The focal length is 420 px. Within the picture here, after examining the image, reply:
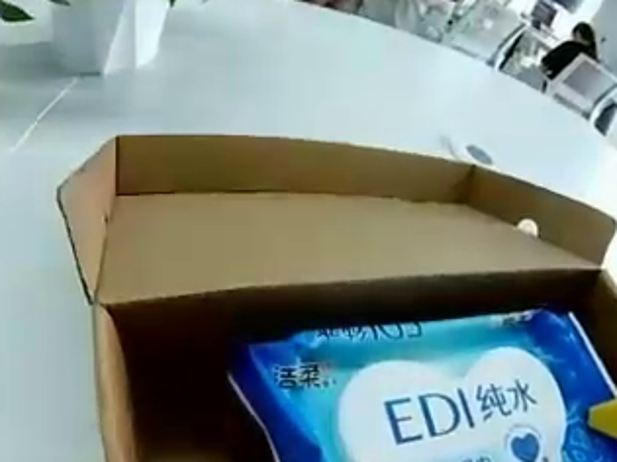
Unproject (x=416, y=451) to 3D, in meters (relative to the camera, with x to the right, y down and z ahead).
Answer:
(0.037, 0.074, 0.123)

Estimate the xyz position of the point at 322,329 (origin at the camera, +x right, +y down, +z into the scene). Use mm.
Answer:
(5, 38, 154)

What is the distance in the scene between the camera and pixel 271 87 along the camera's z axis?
474 millimetres

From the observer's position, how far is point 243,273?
0.155 meters

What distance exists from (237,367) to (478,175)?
29.1cm

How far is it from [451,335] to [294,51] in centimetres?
53.7

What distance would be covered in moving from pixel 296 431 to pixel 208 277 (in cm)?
6.4

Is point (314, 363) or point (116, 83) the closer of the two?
point (314, 363)

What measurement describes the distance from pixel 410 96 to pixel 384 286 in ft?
1.570

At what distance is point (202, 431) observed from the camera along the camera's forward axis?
0.177 metres

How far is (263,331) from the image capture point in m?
0.162

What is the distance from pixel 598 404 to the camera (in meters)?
0.149

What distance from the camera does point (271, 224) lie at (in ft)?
0.728

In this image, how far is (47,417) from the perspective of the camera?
16.5cm

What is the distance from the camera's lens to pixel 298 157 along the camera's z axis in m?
0.294

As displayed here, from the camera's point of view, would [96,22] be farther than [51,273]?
Yes

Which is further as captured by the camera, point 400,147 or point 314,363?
point 400,147

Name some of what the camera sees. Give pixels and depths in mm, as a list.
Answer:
- blue-white wet-wipe pack (467, 429): 132 mm
- open brown cardboard shoe box (281, 243): 192 mm
